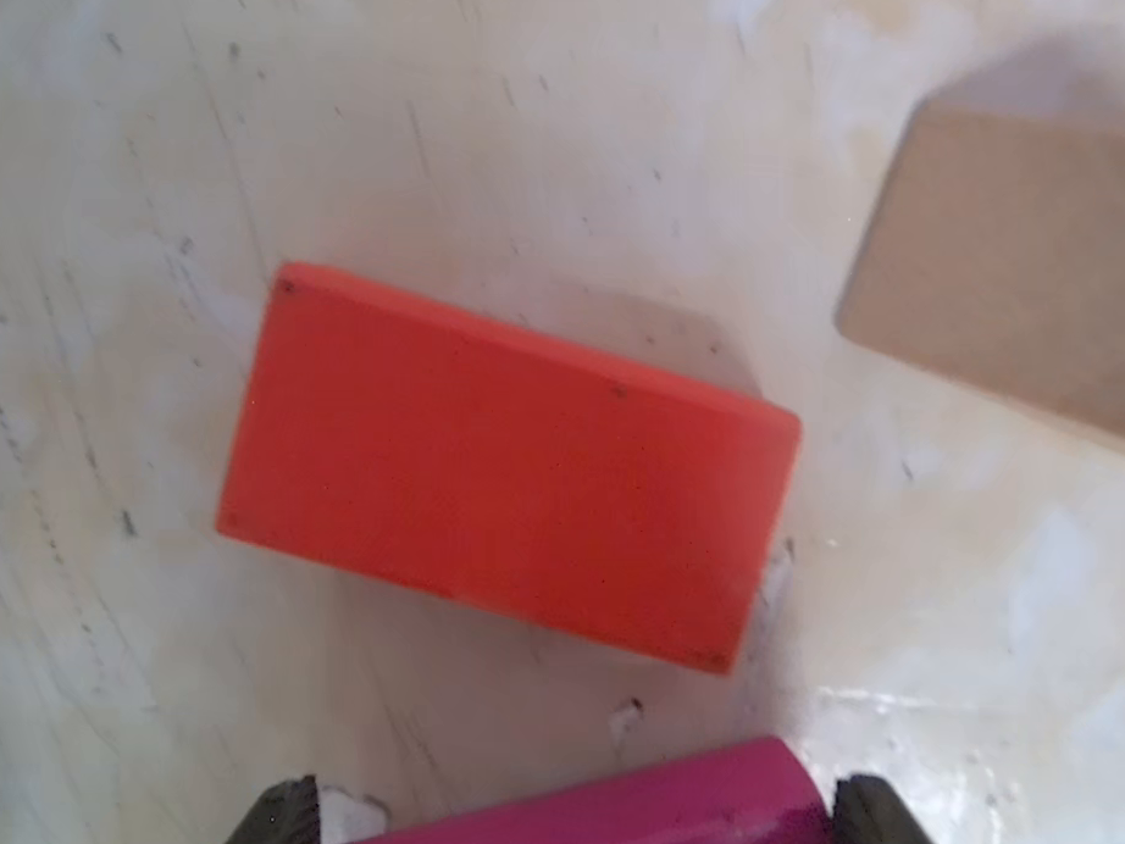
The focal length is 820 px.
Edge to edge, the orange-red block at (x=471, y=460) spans 1.1in.
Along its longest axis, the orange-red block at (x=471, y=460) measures 2.3in.
